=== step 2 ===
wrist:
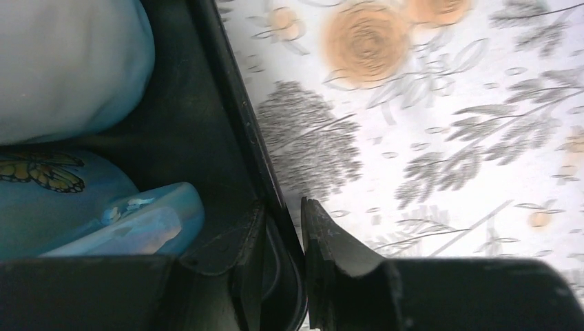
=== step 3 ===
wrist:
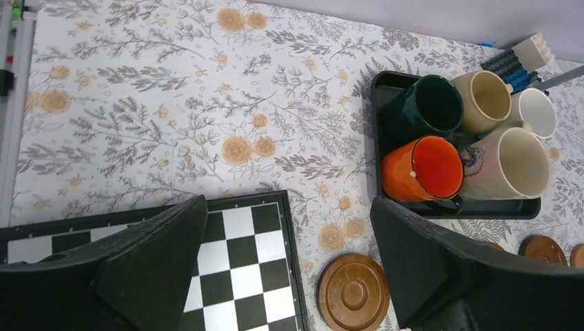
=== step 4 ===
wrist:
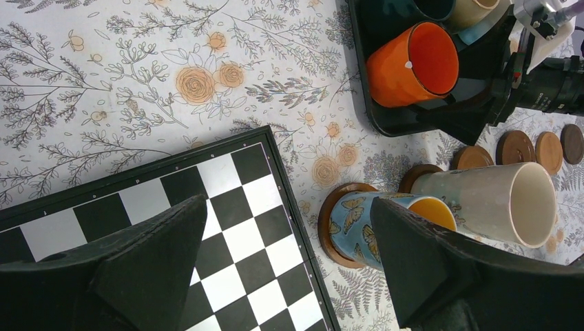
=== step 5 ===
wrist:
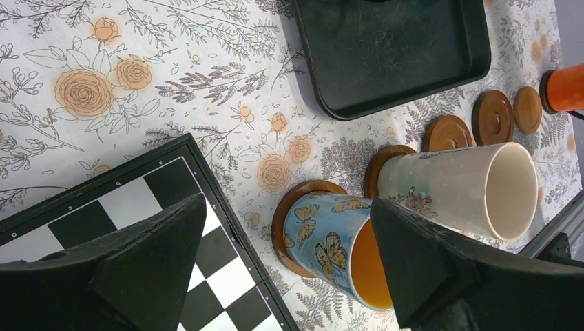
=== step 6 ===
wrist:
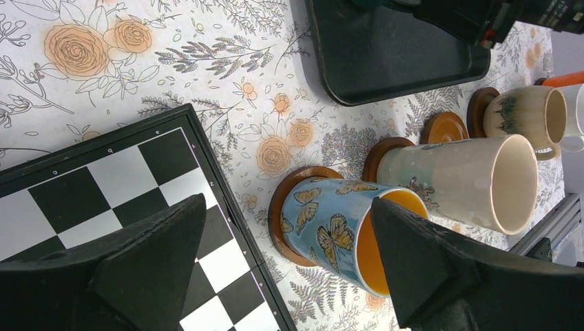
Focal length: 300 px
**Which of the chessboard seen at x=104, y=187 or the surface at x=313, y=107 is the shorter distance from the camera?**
The chessboard seen at x=104, y=187

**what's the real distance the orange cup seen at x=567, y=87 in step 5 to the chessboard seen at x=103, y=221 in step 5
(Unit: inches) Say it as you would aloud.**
Thirty-one inches

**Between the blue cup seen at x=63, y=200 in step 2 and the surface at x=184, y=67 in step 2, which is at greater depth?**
The surface at x=184, y=67 in step 2

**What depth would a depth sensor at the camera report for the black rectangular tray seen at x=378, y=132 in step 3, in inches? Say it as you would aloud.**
Nineteen inches

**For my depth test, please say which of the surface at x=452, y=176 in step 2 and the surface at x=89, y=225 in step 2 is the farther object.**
The surface at x=452, y=176 in step 2

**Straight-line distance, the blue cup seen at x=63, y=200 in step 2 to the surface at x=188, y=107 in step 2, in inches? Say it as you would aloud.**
Three inches

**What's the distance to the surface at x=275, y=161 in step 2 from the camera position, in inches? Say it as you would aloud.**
Six inches

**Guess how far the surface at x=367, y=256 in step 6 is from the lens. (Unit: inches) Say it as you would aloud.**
Ten inches

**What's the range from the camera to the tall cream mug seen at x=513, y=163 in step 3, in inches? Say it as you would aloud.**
Sixteen inches

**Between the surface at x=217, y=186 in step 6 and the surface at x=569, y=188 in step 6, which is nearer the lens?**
The surface at x=217, y=186 in step 6

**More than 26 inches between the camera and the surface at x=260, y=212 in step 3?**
No

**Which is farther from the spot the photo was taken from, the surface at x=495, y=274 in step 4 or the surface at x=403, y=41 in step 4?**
The surface at x=403, y=41 in step 4

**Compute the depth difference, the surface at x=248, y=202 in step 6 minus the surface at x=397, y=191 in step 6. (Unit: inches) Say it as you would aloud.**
Three inches

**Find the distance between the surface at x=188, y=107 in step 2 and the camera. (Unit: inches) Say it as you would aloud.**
Six inches

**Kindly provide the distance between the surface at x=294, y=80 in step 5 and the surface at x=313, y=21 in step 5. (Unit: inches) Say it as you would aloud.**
Three inches

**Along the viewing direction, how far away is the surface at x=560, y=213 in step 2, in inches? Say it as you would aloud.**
Six inches

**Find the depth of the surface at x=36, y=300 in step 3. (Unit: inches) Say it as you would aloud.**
Two inches

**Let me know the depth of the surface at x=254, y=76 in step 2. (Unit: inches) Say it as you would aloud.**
Six inches

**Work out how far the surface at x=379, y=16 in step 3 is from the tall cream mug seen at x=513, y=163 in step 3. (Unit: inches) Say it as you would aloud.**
Thirteen inches

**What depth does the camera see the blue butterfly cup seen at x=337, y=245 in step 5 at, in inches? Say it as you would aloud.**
Nine inches

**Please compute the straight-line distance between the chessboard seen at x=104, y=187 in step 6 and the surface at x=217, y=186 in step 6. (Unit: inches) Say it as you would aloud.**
Three inches

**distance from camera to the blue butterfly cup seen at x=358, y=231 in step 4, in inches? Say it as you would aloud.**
Twelve inches

